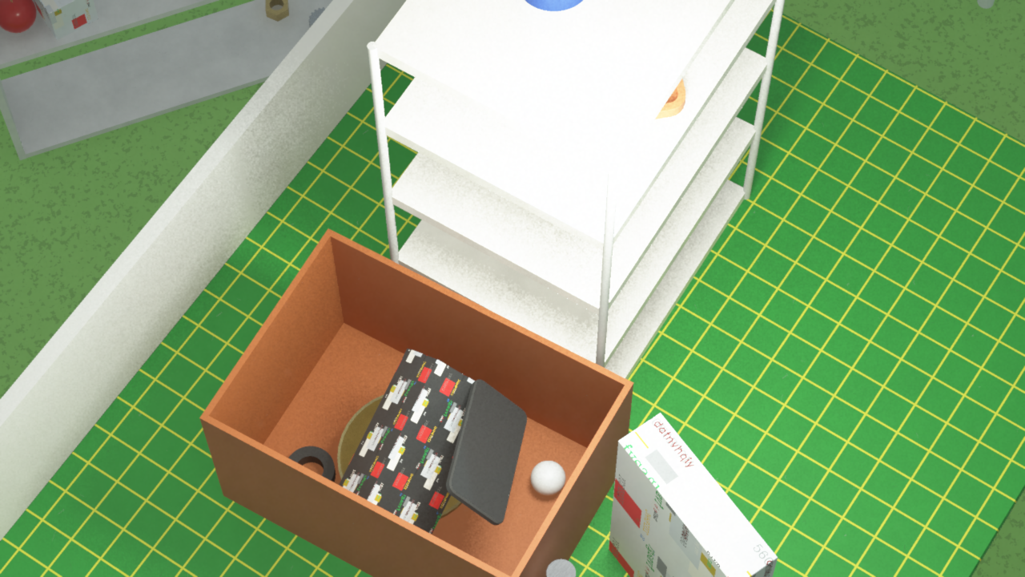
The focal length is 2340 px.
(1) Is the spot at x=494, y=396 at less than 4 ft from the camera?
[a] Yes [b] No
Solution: [b]
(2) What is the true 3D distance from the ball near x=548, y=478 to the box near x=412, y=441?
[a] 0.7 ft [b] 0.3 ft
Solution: [a]
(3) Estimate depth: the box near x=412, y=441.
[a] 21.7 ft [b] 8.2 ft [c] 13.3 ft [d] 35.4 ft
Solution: [b]
